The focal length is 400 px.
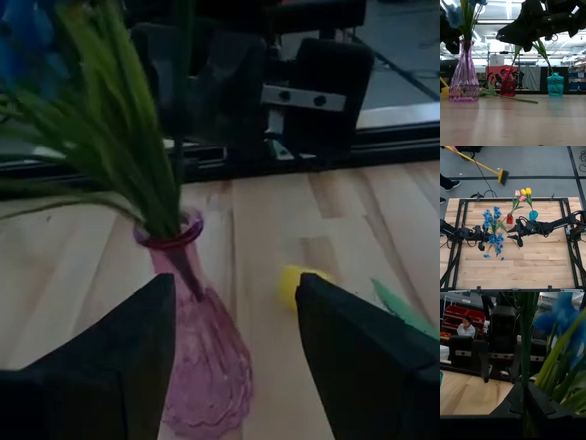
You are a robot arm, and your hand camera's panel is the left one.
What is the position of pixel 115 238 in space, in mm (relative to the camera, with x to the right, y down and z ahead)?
(-113, 20, 423)

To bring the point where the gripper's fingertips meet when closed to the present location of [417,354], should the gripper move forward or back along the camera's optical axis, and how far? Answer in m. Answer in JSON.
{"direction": "back", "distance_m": 0.045}

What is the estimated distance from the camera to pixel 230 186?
48.5 cm

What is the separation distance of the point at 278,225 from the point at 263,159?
114 millimetres

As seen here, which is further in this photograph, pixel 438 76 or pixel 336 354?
pixel 438 76

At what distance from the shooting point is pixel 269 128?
232mm

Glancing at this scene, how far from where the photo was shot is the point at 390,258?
0.36 m

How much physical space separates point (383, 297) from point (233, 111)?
0.644 ft

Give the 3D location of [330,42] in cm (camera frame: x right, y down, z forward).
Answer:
(6.0, -9.7, 21.7)

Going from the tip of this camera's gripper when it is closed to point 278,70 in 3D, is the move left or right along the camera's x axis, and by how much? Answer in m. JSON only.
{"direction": "right", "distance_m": 0.027}

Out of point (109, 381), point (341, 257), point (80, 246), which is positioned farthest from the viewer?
point (80, 246)

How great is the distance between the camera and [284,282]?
0.32 meters

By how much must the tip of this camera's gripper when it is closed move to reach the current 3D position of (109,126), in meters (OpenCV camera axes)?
(-0.048, -0.054, 0.039)

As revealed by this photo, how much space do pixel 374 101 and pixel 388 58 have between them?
945 millimetres

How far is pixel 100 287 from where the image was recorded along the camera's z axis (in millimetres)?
363

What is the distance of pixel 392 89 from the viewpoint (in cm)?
285.1

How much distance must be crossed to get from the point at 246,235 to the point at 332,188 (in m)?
0.13

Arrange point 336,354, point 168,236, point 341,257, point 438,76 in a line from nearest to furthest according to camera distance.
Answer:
1. point 336,354
2. point 168,236
3. point 341,257
4. point 438,76

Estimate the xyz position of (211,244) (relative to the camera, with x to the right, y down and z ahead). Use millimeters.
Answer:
(-8, 25, 398)

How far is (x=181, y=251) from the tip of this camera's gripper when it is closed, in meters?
0.08

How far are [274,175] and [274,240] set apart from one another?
127 mm

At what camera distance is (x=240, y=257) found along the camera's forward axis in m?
0.38

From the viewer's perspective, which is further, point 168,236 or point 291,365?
point 291,365

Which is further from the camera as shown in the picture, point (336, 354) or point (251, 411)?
point (251, 411)

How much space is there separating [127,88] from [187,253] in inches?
3.19

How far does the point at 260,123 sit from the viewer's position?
0.743ft

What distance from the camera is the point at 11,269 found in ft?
1.31
